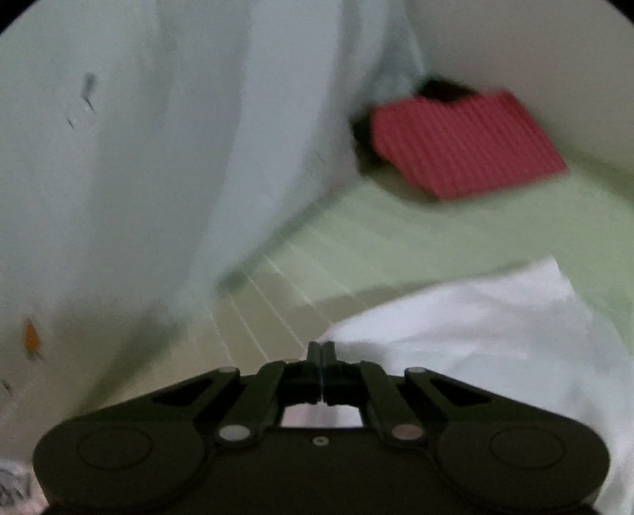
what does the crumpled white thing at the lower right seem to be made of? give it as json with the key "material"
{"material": "fabric"}
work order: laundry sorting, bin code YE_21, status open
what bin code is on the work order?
the bin code is YE_21.
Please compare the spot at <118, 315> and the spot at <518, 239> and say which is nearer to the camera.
Going with the spot at <518, 239>.
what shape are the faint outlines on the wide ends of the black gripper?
they're round, like circles.
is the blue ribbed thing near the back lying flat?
it's red, not blue
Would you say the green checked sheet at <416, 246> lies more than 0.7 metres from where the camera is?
No.
